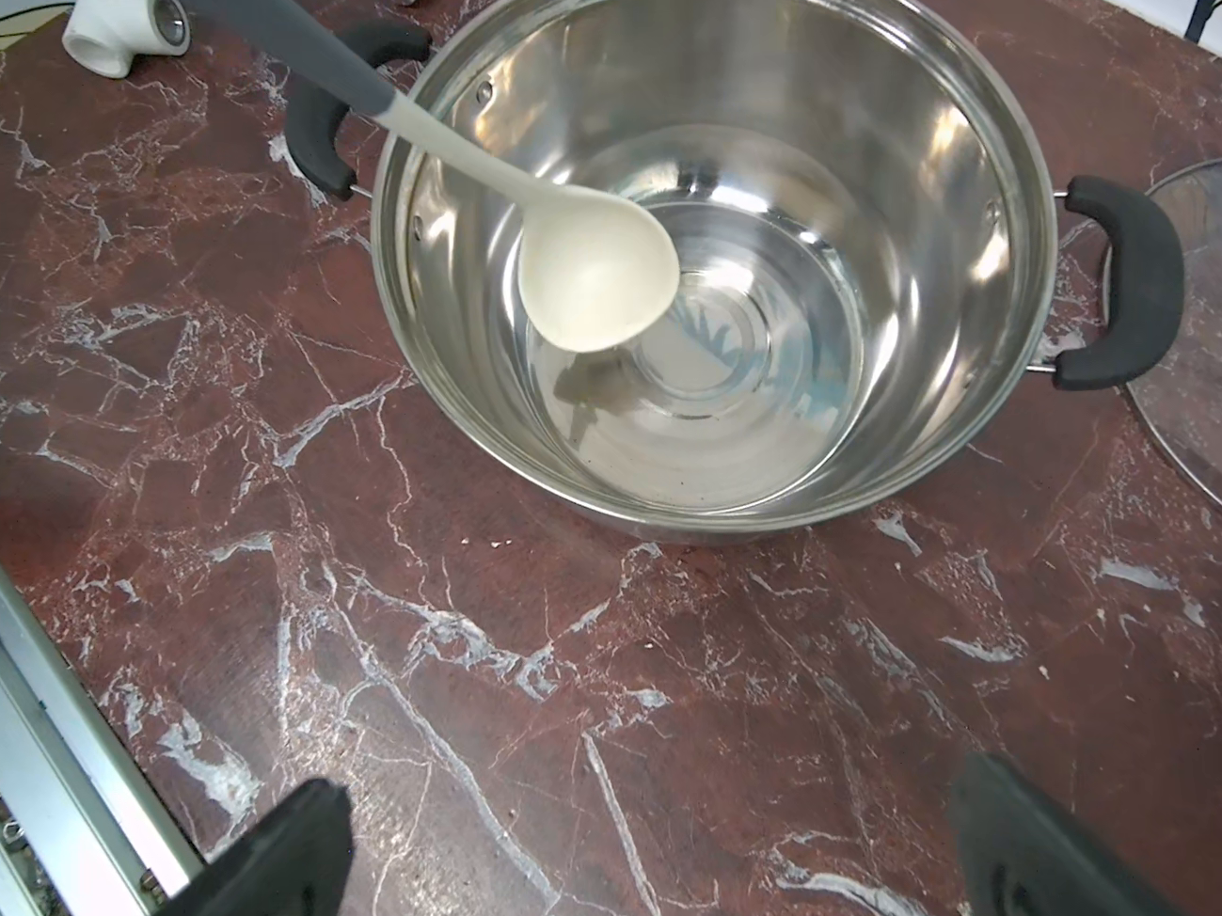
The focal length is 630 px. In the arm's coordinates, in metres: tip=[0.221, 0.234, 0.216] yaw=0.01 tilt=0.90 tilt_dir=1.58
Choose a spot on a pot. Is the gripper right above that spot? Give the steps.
Pot: pixel (722, 80)
Where the gripper would land: (647, 756)
Offset right in the picture ≈ 0.035 m
Offset up in the picture ≈ 0.294 m
Picture right, in the arm's axes = (cos(yaw), sin(yaw)) = (cos(0.01), sin(0.01)) = (1.000, 0.010)
Picture up, in the arm's axes = (-sin(yaw), cos(yaw)) = (-0.010, 1.000)
Move = offset right · picture right + offset up · picture up = 0.035 · (1.000, 0.010) + 0.294 · (-0.010, 1.000) = (0.032, 0.294) m
Target = tip + move = (0.221, 0.234) + (0.032, 0.294) = (0.253, 0.528) m
Distance to move = √(0.032² + 0.294²) = 0.296 m
Lined up (within 0.02 m)? 0.296 ≥ 0.02, so no
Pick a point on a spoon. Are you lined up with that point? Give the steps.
Spoon: pixel (597, 253)
Where the gripper would land: (647, 756)
Offset right in the picture ≈ -0.026 m
Offset up in the picture ≈ 0.200 m
Picture right, in the arm's axes = (cos(yaw), sin(yaw)) = (cos(0.01), sin(0.01)) = (1.000, 0.010)
Picture up, in the arm's axes = (-sin(yaw), cos(yaw)) = (-0.010, 1.000)
Move = offset right · picture right + offset up · picture up = -0.026 · (1.000, 0.010) + 0.200 · (-0.010, 1.000) = (-0.028, 0.200) m
Target = tip + move = (0.221, 0.234) + (-0.028, 0.200) = (0.193, 0.434) m
Distance to move = √((-0.028)² + 0.200²) = 0.202 m
Lined up (within 0.02 m)? 0.202 ≥ 0.02, so no
